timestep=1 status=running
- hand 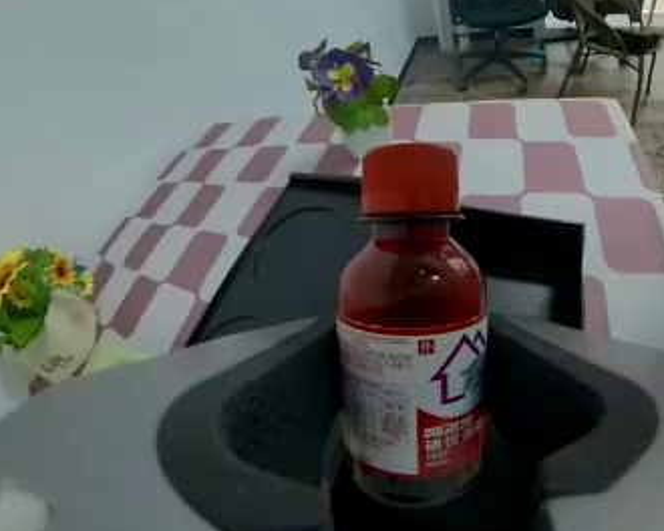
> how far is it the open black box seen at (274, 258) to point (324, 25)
1213 millimetres
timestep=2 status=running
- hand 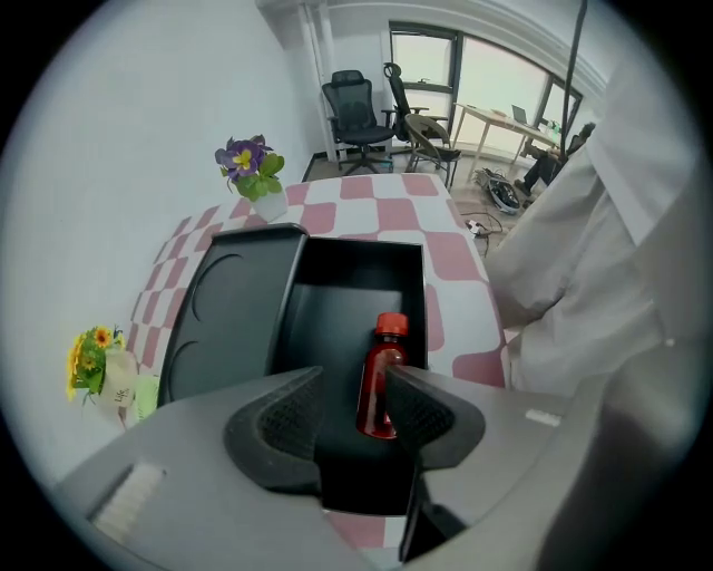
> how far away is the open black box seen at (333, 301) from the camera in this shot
203 millimetres
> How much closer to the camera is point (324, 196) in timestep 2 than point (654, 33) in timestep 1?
302 millimetres
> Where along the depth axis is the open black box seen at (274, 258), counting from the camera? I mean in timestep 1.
266 millimetres
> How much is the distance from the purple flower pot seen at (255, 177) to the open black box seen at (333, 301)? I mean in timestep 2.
213 millimetres
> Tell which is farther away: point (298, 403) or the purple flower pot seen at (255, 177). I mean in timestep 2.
The purple flower pot seen at (255, 177)
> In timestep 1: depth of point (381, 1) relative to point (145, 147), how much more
830 millimetres
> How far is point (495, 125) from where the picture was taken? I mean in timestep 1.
331 millimetres
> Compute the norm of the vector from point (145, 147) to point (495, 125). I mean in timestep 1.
665 millimetres
